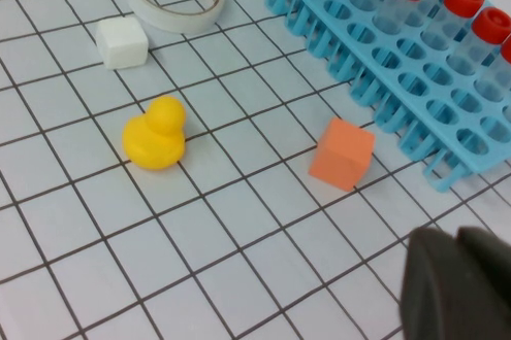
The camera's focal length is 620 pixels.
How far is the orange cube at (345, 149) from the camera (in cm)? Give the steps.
Physical size: about 4.9 cm
Edges: (329, 183), (357, 127)
Apparent size = sqrt((357 - 329)^2 + (183 - 127)^2) = 63 px
Distance = focal length * physical size / apparent size = 620 * 4.9 / 63 = 48.2 cm
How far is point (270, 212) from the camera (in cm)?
45.8
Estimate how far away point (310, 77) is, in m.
0.571
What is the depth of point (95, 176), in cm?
44.4
